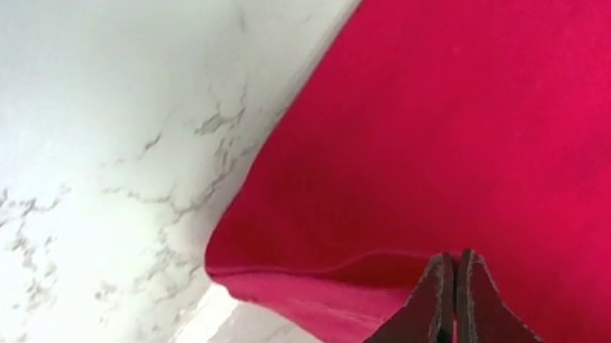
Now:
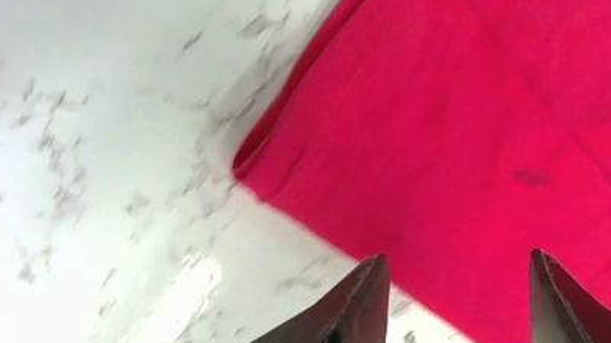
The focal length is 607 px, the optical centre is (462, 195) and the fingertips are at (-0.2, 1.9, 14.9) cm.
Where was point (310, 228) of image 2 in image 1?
[270, 304]
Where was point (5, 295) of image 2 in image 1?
out of view
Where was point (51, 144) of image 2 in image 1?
[24, 244]
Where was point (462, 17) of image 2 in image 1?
[416, 101]
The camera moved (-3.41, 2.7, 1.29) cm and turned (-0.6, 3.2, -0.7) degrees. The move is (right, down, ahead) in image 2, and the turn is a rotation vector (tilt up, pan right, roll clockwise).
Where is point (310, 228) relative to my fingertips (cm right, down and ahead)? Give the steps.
In image 1: (270, 304)
Lens distortion: small
With the camera's turn undone = (270, 304) rotated by (0.6, -3.2, 0.7) degrees = (231, 297)
Disparity in x = 231 - 310 = -79 px
Pixels from centre = 231 - 462 = -231 px
Depth = (focal length * move right - pixels from centre * move ahead) / disparity = (607 * (-3.41) - (-231) * 1.29) / (-79) = (-2069.87 - (-297.99)) / (-79) = -1771.88 / (-79) = 22.4 cm
Right of the camera = (x - centre x) * depth / focal length = (310 - 462) * 22.4 / 607 = -5.6 cm
Down from the camera = (y - centre y) * depth / focal length = (228 - 195) * 22.4 / 607 = 1.2 cm
Offset = (right, down, depth) - fingertips = (-5.6, 1.2, 22.4) - (-0.2, 1.9, 14.9) = (-5.4, -0.7, 7.5) cm
Between the fingers? no
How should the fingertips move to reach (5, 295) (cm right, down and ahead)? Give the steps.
In image 1: out of view, so can't triangulate
Estimated depth: about 17.3 cm
Right of the camera: about -13.2 cm
Down from the camera: about 2.9 cm
Offset = (right, down, depth) - fingertips = (-13.2, 2.9, 17.3) - (-0.2, 1.9, 14.9) = (-13.0, 1.0, 2.4) cm
Between the fingers? no
